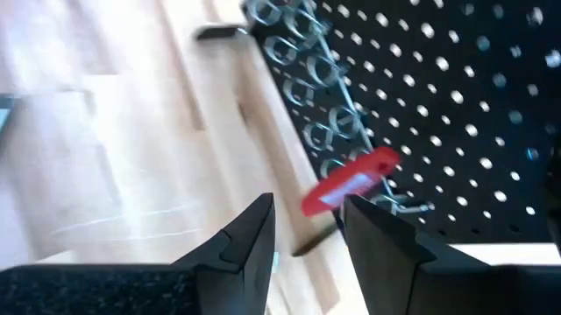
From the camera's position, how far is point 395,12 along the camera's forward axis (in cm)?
21.0

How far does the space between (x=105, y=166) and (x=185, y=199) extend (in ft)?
0.23

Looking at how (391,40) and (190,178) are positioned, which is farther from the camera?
(190,178)

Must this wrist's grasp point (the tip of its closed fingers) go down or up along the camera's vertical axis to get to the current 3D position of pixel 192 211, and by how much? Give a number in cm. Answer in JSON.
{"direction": "down", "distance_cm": 3.0}

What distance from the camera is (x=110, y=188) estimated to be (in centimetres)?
22.5

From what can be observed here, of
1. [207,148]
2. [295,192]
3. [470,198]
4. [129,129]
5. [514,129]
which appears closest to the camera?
[514,129]

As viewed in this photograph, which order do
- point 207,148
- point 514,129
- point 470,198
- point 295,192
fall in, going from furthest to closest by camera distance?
1. point 295,192
2. point 207,148
3. point 470,198
4. point 514,129

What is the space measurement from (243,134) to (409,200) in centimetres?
17.8

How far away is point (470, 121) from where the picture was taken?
19.8 cm

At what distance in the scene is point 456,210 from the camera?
0.713 ft

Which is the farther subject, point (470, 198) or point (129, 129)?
point (129, 129)

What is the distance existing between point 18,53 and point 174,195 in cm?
15.8

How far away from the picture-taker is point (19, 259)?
0.18 metres

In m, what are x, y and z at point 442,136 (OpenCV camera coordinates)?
(0.120, -0.017, 0.214)

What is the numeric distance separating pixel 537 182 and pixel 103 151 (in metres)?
0.31

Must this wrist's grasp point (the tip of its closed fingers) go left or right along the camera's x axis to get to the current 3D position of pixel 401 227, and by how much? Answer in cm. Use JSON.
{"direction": "right", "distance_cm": 2.1}

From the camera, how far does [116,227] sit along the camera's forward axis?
220 millimetres

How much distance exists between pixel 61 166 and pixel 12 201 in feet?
0.12

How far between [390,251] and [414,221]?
0.20 meters

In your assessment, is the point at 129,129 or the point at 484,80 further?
the point at 129,129

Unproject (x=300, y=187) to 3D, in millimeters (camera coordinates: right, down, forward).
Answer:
(19, 34, 335)

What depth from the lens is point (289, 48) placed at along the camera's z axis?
11.16 inches

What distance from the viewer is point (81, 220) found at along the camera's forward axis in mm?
209

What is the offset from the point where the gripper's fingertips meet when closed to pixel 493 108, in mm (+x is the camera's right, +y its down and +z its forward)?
(129, -52, 77)

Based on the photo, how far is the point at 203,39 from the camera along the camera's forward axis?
1.016 feet

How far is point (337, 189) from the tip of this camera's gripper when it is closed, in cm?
8.3

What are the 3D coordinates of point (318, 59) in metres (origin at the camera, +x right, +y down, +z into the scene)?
(0.032, -0.094, 0.266)
